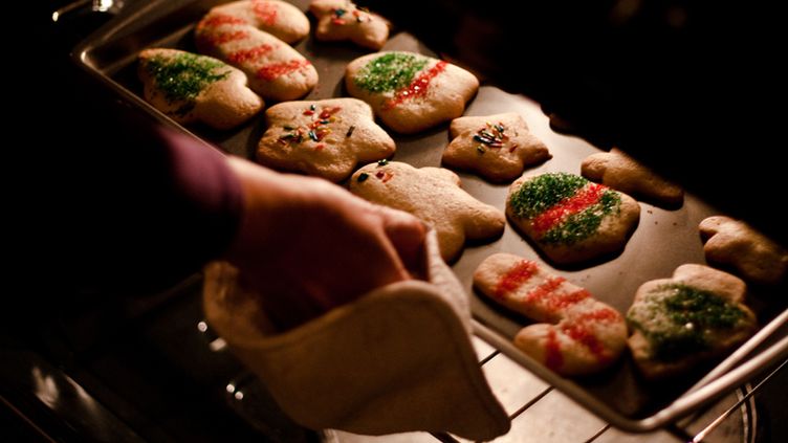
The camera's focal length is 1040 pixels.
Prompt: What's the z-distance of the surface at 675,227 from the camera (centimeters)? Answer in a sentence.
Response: That's 53.5 centimetres.

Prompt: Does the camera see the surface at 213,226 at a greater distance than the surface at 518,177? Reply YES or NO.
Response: NO

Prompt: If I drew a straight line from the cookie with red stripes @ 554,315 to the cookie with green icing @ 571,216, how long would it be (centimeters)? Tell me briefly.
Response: Roughly 6.4 centimetres.

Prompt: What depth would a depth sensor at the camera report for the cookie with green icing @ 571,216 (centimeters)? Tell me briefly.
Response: Somewhere near 53.3 centimetres.

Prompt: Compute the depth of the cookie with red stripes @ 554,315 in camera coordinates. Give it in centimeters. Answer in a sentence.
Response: That's 49.1 centimetres.

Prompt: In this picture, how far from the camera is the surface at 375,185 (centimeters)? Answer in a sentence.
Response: The camera is 55.0 centimetres from the surface at 375,185.

